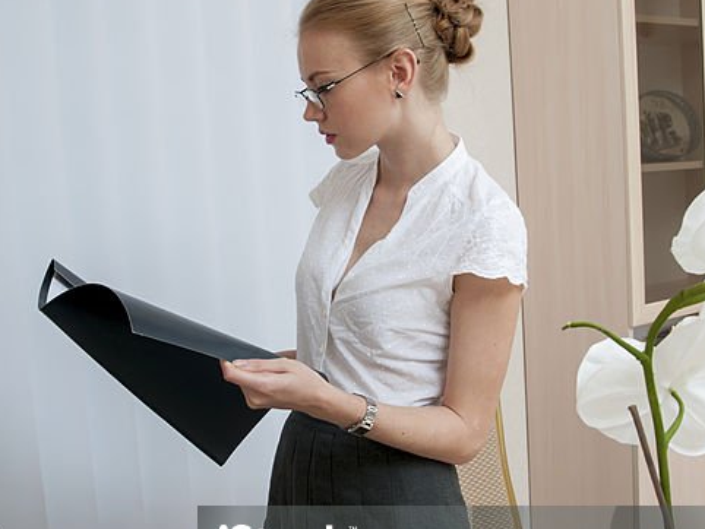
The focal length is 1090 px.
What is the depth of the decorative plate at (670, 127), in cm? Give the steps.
Edge pixels: (667, 90), (667, 163)
True size ≈ 20.3 cm
Size in the image = 163 - 90 = 73 px
Depth = focal length · true size / size in the image = 1090 · 20.3 / 73 = 303.1 cm
